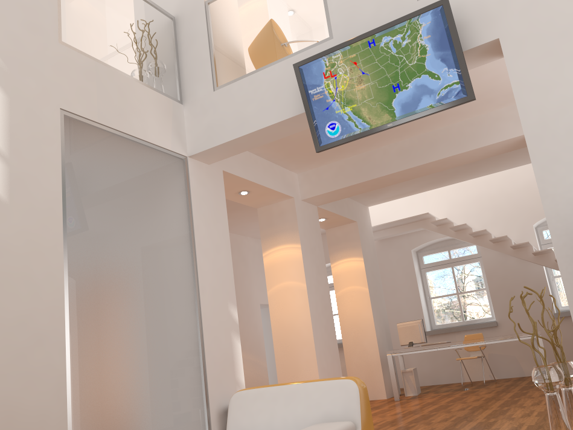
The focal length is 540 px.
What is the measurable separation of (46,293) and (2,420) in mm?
867

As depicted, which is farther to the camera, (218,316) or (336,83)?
(218,316)

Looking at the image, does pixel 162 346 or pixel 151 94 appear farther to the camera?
pixel 151 94

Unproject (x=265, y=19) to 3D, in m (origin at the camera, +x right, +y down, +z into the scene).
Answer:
(-0.21, -1.97, 5.42)

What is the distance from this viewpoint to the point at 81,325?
4009 millimetres

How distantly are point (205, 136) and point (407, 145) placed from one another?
282 cm

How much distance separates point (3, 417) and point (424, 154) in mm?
5405

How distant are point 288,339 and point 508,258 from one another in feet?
16.2

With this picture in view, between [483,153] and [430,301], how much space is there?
474cm

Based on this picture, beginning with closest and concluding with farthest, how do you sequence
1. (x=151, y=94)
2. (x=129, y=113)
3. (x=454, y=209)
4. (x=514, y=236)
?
(x=129, y=113) → (x=151, y=94) → (x=514, y=236) → (x=454, y=209)

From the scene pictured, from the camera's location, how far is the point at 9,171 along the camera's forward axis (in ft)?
12.4

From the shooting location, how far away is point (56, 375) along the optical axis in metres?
3.71

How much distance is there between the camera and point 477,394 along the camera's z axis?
761 cm

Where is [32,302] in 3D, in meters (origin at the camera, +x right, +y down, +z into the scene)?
(-1.75, 0.60, 3.69)

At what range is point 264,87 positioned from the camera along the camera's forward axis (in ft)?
17.3

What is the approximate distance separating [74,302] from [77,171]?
107cm

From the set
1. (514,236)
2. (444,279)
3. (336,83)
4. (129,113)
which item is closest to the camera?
(336,83)

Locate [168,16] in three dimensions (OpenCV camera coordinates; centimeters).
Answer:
(-131, -222, 599)

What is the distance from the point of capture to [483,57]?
14.5 ft

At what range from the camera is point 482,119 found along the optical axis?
6.57 meters

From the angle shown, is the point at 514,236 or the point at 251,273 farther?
the point at 251,273

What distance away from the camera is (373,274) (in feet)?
31.1

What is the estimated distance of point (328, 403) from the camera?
3.18 m
